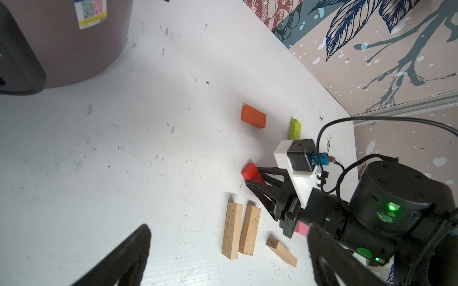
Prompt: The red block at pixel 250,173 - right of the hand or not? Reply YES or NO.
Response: YES

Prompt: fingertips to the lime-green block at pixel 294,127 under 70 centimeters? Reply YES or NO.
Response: YES

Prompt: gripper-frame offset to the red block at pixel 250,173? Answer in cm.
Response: Using the gripper's own axes, the move from the fingertips to the red block at pixel 250,173 is 4 centimeters right, 10 centimeters down and 19 centimeters forward.

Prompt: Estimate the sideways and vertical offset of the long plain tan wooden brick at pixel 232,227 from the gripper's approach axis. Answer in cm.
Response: The gripper should go 1 centimeter to the right and 15 centimeters down.

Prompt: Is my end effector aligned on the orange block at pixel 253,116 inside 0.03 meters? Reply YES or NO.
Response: NO

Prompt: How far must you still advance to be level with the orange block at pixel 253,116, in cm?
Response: Still 26 centimeters.

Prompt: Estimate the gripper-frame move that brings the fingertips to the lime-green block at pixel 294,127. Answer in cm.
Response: Using the gripper's own axes, the move from the fingertips to the lime-green block at pixel 294,127 is 18 centimeters right, 8 centimeters down and 33 centimeters forward.

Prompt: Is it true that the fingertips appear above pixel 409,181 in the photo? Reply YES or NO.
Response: NO.

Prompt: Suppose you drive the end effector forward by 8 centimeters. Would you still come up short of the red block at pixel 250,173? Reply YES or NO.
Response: YES

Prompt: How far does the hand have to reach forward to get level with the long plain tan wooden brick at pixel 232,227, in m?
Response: About 0.11 meters along the axis.

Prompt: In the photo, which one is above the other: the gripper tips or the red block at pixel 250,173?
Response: In the photo, the red block at pixel 250,173 is above the gripper tips.

